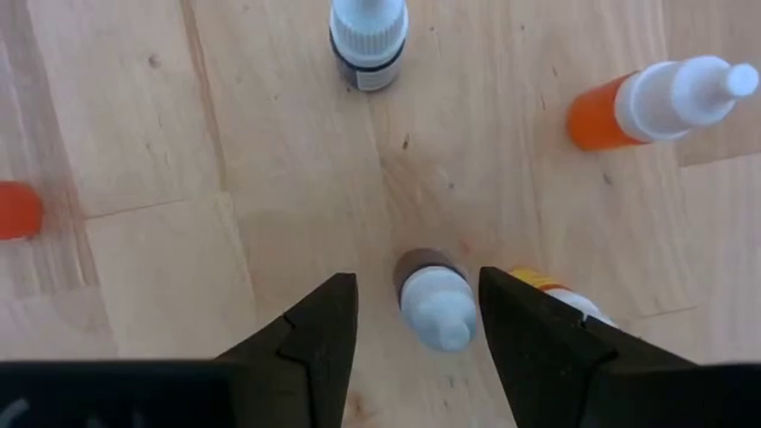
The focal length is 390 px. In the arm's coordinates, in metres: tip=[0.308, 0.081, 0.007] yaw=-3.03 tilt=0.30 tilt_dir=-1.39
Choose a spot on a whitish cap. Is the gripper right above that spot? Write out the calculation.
Whitish cap: pixel (436, 308)
Going straight down, the gripper lands at: (419, 280)
Gap right in the image: about 0.003 m
Gap up in the image: about -0.002 m
Image right, in the arm's axes = (cos(yaw), sin(yaw)) = (cos(-3.03), sin(-3.03)) = (-0.994, -0.111)
Image up, in the arm's axes = (-sin(yaw), cos(yaw)) = (0.111, -0.994)
Move = gap right * image right + gap up * image up = 0.003 * (-0.994, -0.111) + (-0.002) * (0.111, -0.994) = (-0.003, 0.002) m
New position = tip + move = (0.308, 0.081) + (-0.003, 0.002) = (0.305, 0.083) m
Length of the move = sqrt((-0.003)^2 + 0.002^2) = 0.004 m
Lined up (within 0.02 m)? 0.004 < 0.02, so yes
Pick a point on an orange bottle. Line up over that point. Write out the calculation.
Orange bottle: pixel (648, 105)
Going straight down, the gripper lands at: (419, 280)
Gap right in the image: about 0.049 m
Gap up in the image: about 0.044 m
Image right, in the arm's axes = (cos(yaw), sin(yaw)) = (cos(-3.03), sin(-3.03)) = (-0.994, -0.111)
Image up, in the arm's axes = (-sin(yaw), cos(yaw)) = (0.111, -0.994)
Move = gap right * image right + gap up * image up = 0.049 * (-0.994, -0.111) + 0.044 * (0.111, -0.994) = (-0.044, -0.049) m
New position = tip + move = (0.308, 0.081) + (-0.044, -0.049) = (0.264, 0.032) m
Length of the move = sqrt((-0.044)^2 + (-0.049)^2) = 0.066 m
Already lined up (within 0.02 m)? 0.066 >= 0.02, so no
